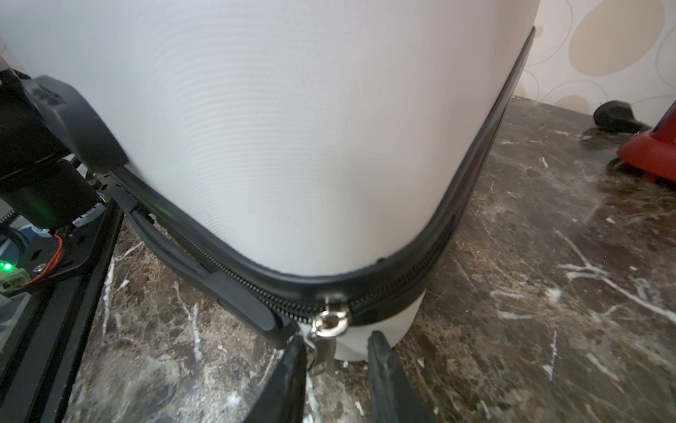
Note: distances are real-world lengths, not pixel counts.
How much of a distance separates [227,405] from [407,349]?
0.12 metres

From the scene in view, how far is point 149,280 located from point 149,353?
74mm

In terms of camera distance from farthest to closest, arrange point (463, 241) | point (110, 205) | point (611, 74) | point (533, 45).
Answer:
point (533, 45) > point (611, 74) > point (110, 205) > point (463, 241)

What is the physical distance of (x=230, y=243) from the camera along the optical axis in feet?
0.26

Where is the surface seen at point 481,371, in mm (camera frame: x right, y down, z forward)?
(94, 98, 154)

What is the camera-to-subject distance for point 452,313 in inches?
7.17

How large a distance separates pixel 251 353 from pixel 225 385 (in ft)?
0.07

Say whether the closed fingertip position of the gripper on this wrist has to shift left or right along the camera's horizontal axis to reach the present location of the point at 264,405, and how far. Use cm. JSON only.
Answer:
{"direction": "left", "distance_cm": 1.9}

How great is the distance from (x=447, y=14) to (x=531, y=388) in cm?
19.5

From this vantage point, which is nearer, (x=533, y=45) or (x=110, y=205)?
(x=110, y=205)

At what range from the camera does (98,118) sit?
8.5cm

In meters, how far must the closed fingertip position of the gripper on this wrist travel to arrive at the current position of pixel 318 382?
0.08

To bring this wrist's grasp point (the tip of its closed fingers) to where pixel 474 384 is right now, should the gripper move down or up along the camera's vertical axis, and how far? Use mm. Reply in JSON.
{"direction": "down", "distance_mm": 52}

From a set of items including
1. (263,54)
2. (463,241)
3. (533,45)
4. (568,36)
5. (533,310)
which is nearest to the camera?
(263,54)

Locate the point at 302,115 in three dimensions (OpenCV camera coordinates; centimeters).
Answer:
(-0.7, -1.8, 4.9)

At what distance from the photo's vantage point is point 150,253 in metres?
0.26

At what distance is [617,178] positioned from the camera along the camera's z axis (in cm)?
27.8

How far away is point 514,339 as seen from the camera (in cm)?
16.5

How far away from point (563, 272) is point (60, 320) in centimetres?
43.4

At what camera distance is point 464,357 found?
16.0 centimetres

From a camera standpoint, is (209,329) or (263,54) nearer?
(263,54)

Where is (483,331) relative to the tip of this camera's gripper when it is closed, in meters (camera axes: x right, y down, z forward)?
(0.105, 0.031, 0.075)

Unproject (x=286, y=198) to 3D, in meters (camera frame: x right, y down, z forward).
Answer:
(-0.012, -0.002, 0.058)

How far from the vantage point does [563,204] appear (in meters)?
0.25

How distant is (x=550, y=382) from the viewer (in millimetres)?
147

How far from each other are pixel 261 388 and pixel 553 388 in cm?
18.3

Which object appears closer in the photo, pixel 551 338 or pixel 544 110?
pixel 551 338
